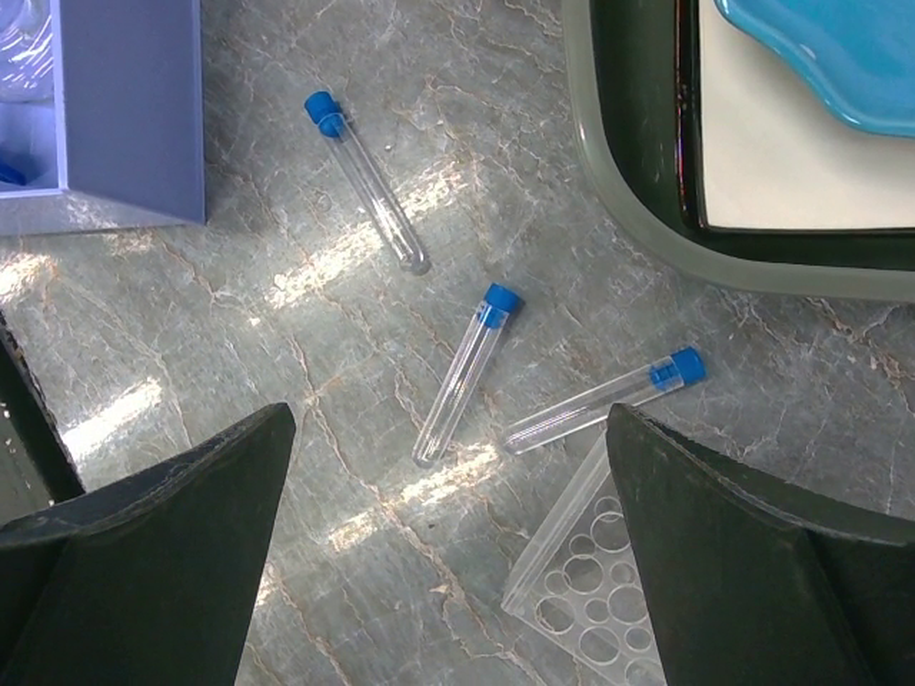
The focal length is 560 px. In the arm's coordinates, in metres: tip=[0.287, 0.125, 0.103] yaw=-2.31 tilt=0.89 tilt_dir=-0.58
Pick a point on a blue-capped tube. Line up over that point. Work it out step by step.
Blue-capped tube: pixel (678, 370)
Going straight down, the gripper lands at: (491, 393)
Offset right in the image ≈ 0.074 m
Offset up in the image ≈ 0.011 m
Image right, in the arm's axes = (cos(yaw), sin(yaw)) = (cos(-2.31), sin(-2.31)) = (-0.674, -0.739)
Image up, in the arm's axes = (-sin(yaw), cos(yaw)) = (0.739, -0.674)
Move = offset right × image right + offset up × image up = 0.074 × (-0.674, -0.739) + 0.011 × (0.739, -0.674) = (-0.042, -0.062) m
Goal = tip + move = (0.287, 0.125) + (-0.042, -0.062) = (0.245, 0.063) m
Length of the move = √((-0.042)² + (-0.062)²) = 0.075 m
Lined up already (within 0.02 m)? 0.075 ≥ 0.02, so no
